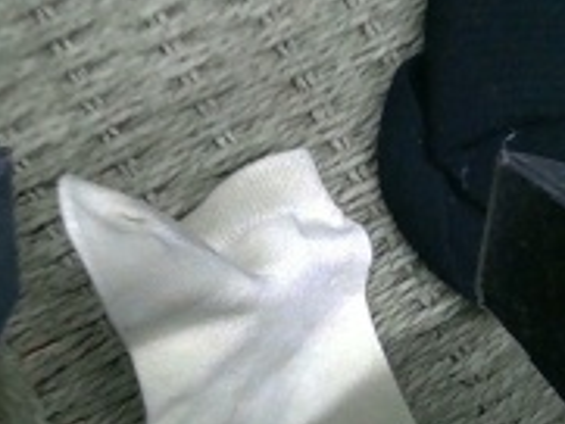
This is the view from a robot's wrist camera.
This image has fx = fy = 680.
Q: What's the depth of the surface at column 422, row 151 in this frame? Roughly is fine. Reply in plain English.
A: The range from the camera to the surface at column 422, row 151 is 8in.
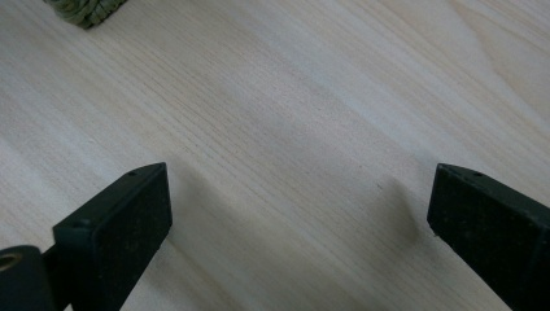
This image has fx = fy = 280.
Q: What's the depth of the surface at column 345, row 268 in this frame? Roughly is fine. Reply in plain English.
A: The range from the camera to the surface at column 345, row 268 is 4in.
